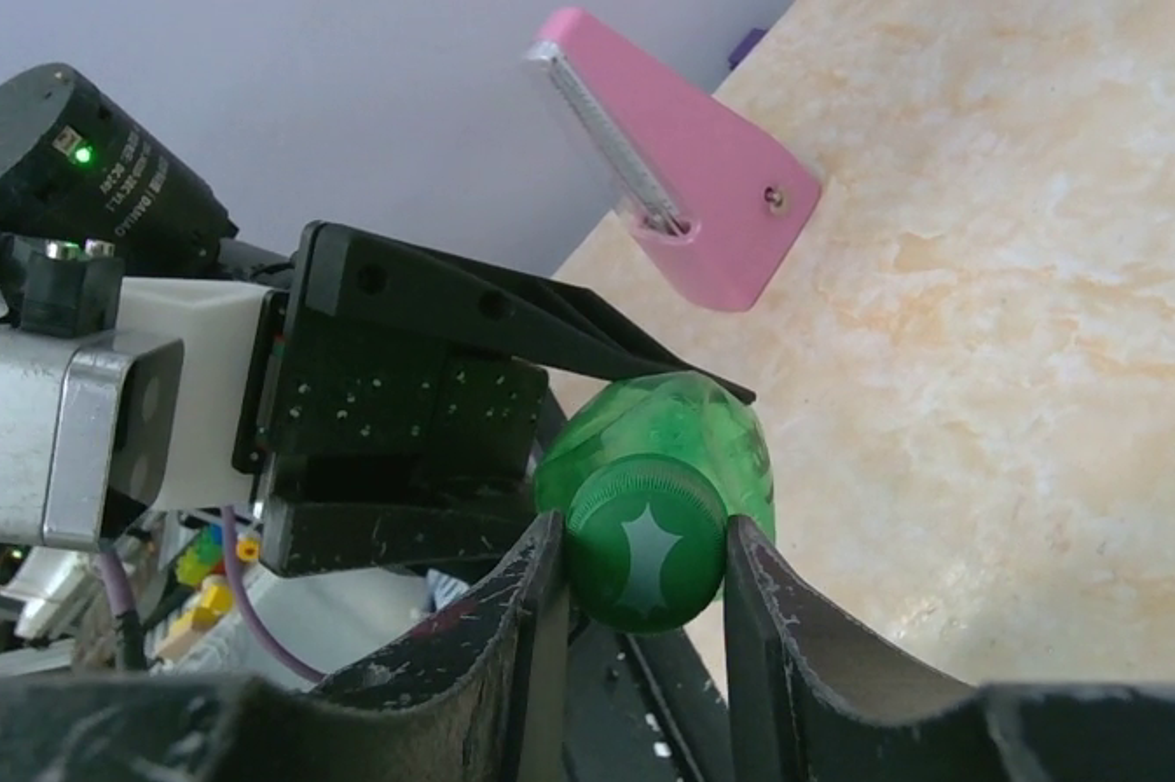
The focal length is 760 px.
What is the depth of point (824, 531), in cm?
39.3
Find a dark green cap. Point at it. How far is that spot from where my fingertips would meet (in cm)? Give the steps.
Where the fingertips would meet: pixel (652, 528), depth ≈ 14.9 cm
Dark green cap: pixel (648, 515), depth ≈ 13.3 cm
Forward = object depth - fingertip depth = 13.3 - 14.9 = -1.6 cm
Right of the fingertips ≈ 0.0 cm
Down from the fingertips ≈ -0.4 cm
Total distance = √(forward² + right² + down²) = √((-1.6)² + 0.0² + (-0.4)²) = 1.6 cm
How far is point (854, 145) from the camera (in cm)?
51.9
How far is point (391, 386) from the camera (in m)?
0.212
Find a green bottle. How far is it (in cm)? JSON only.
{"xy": [653, 466], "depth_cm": 14.0}
